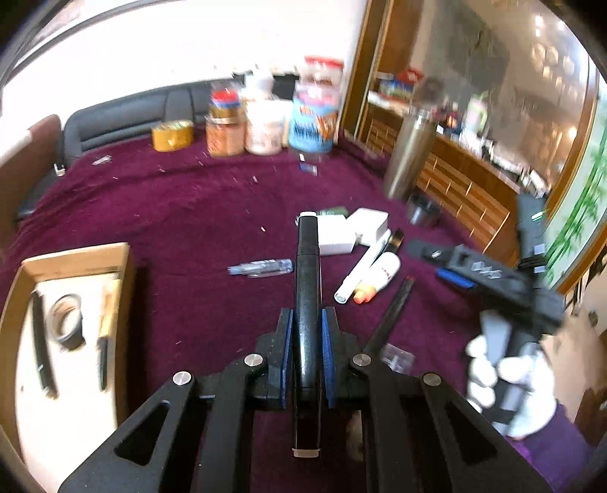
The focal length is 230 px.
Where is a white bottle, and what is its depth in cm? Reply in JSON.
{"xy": [386, 266], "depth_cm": 25.2}
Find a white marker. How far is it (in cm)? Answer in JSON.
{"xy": [342, 295], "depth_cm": 22.8}
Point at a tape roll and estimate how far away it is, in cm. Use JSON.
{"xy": [171, 135], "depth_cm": 42.3}
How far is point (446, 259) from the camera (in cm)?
15.4
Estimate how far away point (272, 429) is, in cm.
14.0
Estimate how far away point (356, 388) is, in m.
0.068
